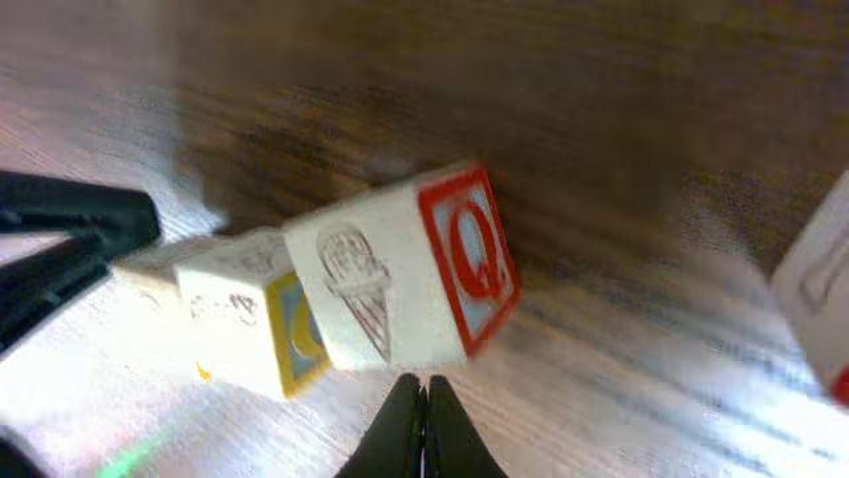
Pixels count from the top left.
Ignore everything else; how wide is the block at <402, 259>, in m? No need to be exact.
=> 0.04 m
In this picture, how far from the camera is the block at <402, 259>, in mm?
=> 70 mm
